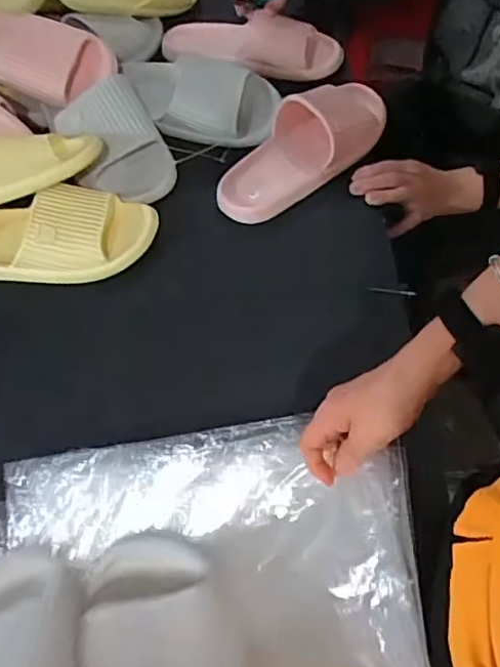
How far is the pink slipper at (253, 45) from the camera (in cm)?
86.2
